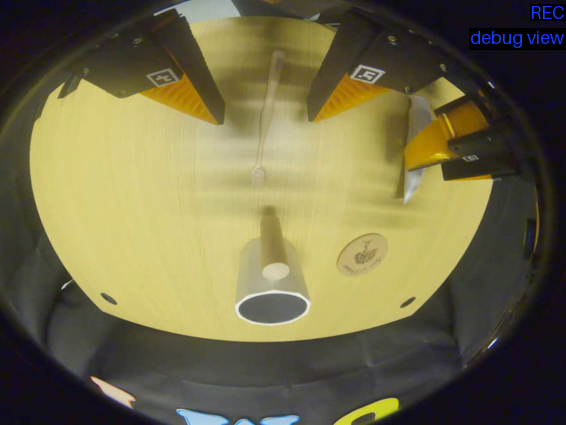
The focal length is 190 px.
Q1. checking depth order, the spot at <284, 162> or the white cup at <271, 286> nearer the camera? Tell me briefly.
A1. The white cup at <271, 286> is the nearer one.

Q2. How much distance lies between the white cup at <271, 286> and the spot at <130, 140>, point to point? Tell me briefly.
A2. About 0.246m.

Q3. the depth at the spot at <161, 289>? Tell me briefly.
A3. About 0.281m.

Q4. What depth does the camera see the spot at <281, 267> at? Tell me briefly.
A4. About 0.139m from the camera.

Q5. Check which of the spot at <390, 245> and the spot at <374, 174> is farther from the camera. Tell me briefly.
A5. The spot at <390, 245> is farther.

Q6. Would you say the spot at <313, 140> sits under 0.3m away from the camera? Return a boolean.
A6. True

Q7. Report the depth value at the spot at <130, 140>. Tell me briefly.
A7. About 0.158m from the camera.

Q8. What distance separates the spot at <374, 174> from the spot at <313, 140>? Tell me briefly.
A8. Close to 0.094m.

